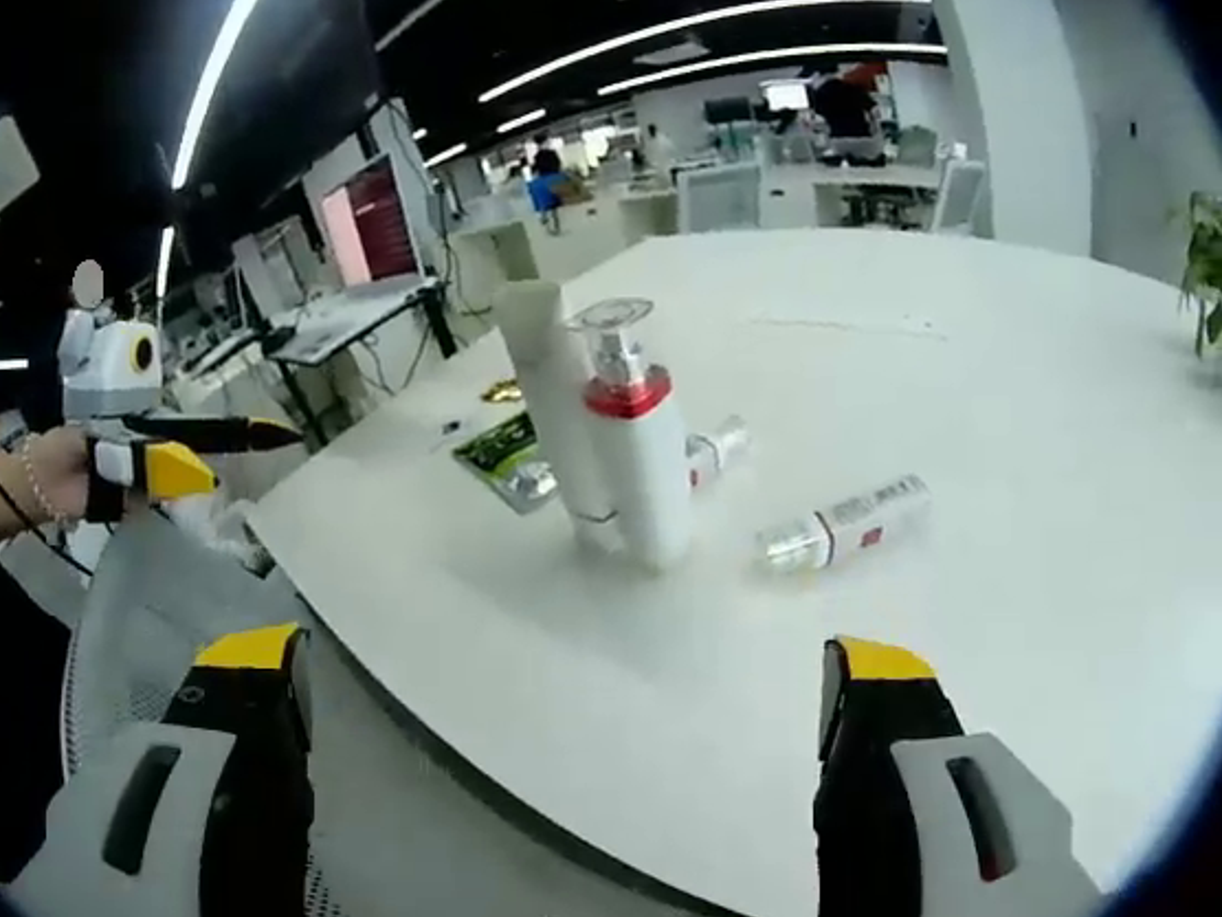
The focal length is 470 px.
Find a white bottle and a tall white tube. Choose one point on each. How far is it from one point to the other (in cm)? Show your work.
White bottle: at (636, 421), depth ≈ 22.4 cm
Tall white tube: at (548, 359), depth ≈ 24.5 cm
Difference in the image plane ≈ 5.4 cm
Depth difference = 24.5 - 22.4 = 2.1 cm
Distance = √(difference in the image plane² + depth difference²) = √(5.4² + 2.1²) = 5.8 cm
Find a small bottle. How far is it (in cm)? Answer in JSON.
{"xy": [820, 537], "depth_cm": 22.8}
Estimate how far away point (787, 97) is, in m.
3.639
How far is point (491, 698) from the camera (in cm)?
23.7
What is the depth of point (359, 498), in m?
0.476
